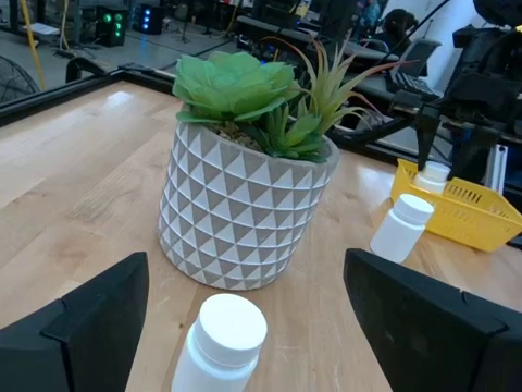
Would a line sliding down from the top of the photo reach the plant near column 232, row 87 before the bottle near column 226, row 333? -> yes
Reading the image from its top edge downward, does the plant come before the bottle near column 226, row 333? -> yes
